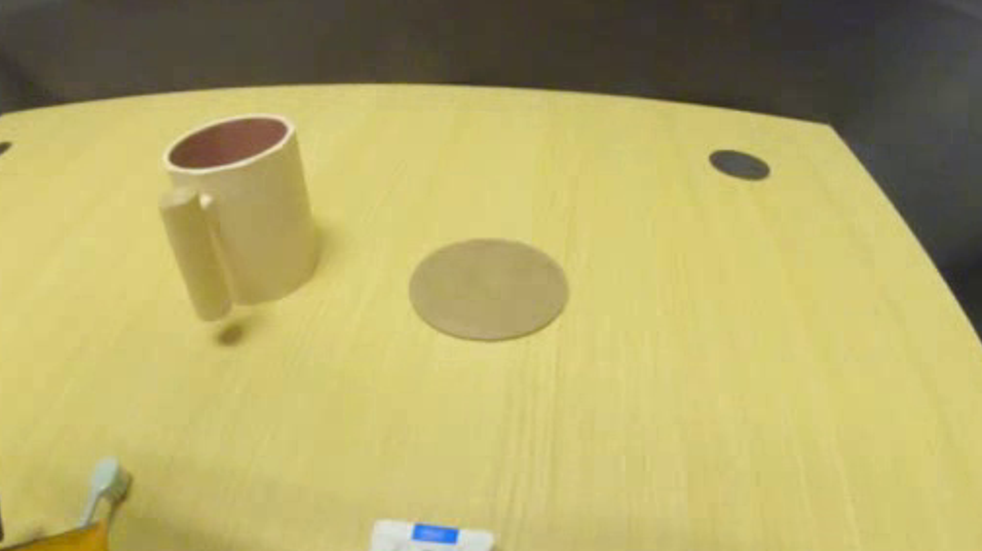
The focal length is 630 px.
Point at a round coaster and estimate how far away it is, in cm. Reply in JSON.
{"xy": [488, 289], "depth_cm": 35.2}
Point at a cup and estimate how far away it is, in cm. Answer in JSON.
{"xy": [236, 205], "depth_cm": 28.8}
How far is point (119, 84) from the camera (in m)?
0.606
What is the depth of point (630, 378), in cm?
30.6
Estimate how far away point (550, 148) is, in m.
0.490
